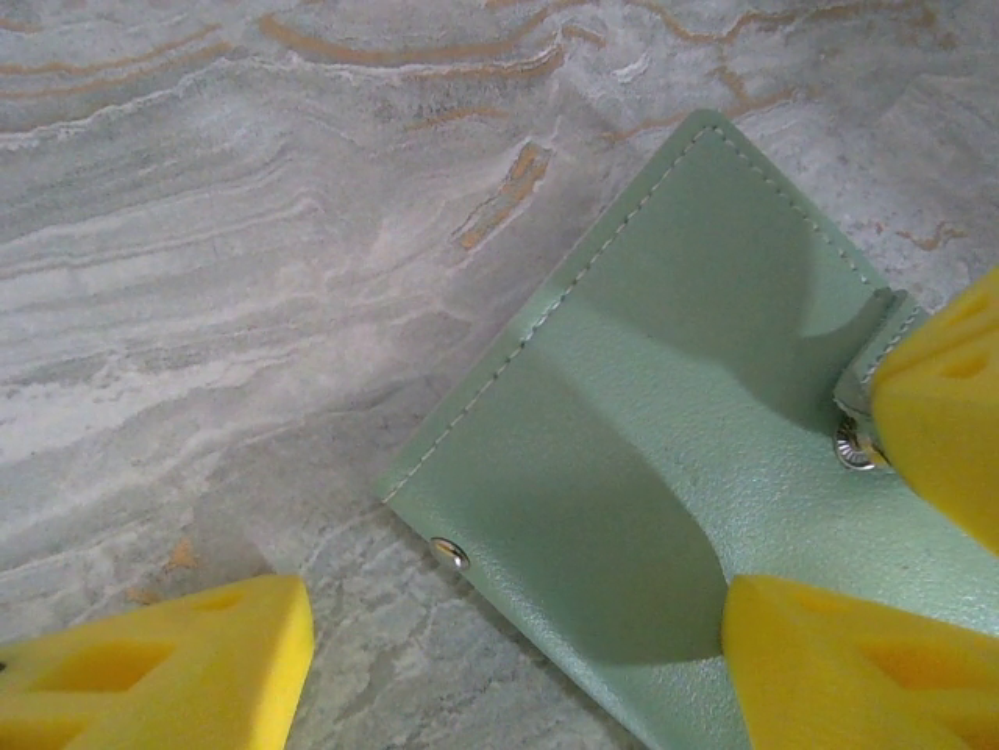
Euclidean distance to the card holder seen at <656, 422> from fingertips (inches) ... 1.4
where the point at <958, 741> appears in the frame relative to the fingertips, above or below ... below
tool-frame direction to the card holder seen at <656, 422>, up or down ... up
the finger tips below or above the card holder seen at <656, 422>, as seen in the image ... below
